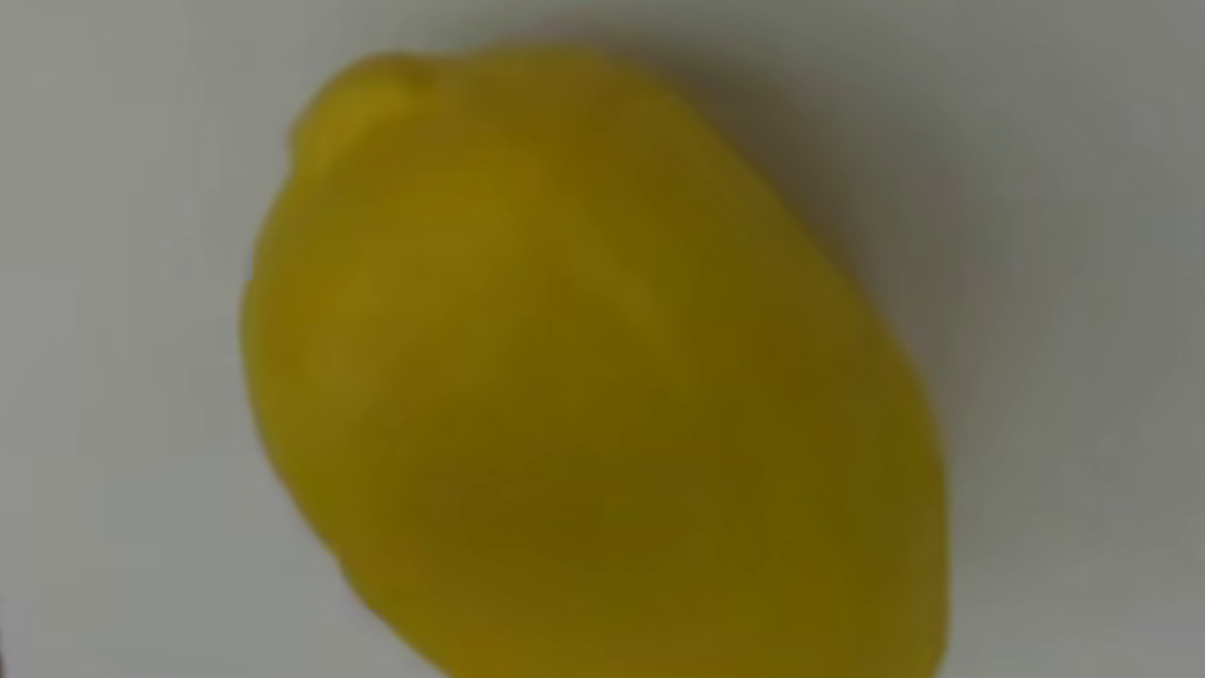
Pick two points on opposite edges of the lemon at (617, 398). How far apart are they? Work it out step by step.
Physical size ≈ 6.5 cm
Edges: (384, 621), (801, 224)
Size in pixels = √((801 − 384)² + (621 − 224)²) = 576 px
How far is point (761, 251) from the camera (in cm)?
18.3
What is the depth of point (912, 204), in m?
0.209
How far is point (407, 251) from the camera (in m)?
0.166
